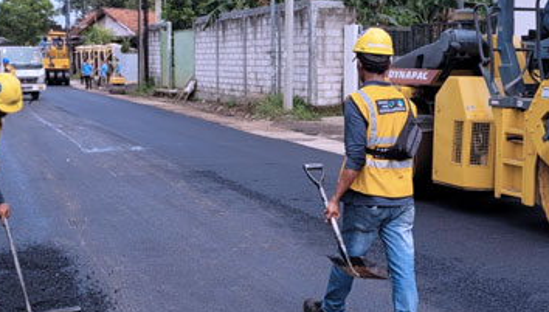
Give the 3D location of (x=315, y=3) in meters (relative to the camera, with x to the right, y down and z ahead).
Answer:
(1.00, -3.66, 22.53)

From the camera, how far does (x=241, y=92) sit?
89.6 feet

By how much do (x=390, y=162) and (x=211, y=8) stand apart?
26.6m

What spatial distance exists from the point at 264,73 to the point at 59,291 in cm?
1935

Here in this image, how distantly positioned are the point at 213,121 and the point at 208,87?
26.8 ft

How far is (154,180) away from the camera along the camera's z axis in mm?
11560

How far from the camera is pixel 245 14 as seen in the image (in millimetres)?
26651

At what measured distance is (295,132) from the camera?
19424 millimetres

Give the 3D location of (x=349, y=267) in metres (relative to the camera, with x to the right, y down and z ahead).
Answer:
(0.41, 0.61, 5.04)

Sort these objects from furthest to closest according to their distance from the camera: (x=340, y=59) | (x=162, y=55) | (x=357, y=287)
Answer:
(x=162, y=55) → (x=340, y=59) → (x=357, y=287)

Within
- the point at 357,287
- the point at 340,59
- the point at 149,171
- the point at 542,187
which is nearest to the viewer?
the point at 357,287

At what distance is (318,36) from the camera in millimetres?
22664

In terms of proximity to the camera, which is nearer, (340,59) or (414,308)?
(414,308)

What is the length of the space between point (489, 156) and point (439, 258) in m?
1.88

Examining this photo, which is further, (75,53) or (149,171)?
(75,53)

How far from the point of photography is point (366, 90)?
501 cm

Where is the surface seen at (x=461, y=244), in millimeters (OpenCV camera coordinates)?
(1609, 759, 7857)

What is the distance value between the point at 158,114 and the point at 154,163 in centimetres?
1184

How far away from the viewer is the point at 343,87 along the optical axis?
23032 mm

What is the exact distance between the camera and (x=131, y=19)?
217 ft

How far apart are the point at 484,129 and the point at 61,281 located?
4.39 meters

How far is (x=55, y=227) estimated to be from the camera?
861 cm

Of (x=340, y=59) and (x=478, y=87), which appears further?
(x=340, y=59)
